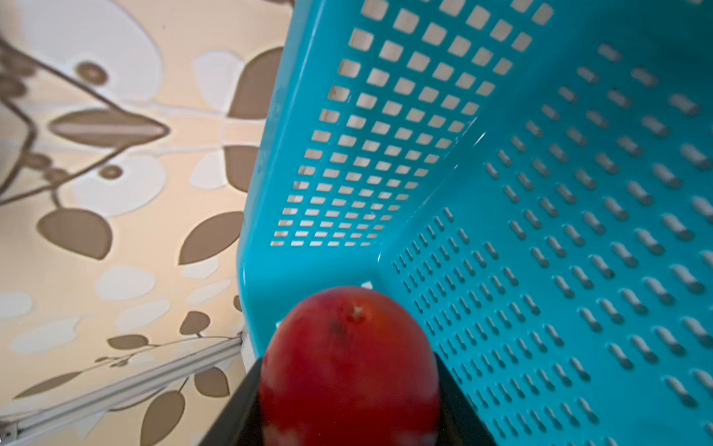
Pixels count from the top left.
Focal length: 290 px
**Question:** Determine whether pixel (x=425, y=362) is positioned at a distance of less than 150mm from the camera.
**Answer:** yes

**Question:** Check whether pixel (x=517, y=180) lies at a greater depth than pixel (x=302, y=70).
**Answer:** yes

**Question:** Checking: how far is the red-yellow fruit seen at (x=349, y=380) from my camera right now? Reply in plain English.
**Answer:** The distance from the camera to the red-yellow fruit seen at (x=349, y=380) comes out to 69mm.

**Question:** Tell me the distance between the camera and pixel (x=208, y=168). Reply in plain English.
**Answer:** The camera sees pixel (x=208, y=168) at a depth of 303mm.

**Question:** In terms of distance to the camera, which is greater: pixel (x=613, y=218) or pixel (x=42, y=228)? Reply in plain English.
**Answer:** In terms of distance to the camera, between pixel (x=613, y=218) and pixel (x=42, y=228) the larger belongs to pixel (x=42, y=228).

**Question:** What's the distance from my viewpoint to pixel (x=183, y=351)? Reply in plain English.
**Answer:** From where the picture was taken, pixel (x=183, y=351) is about 634mm away.

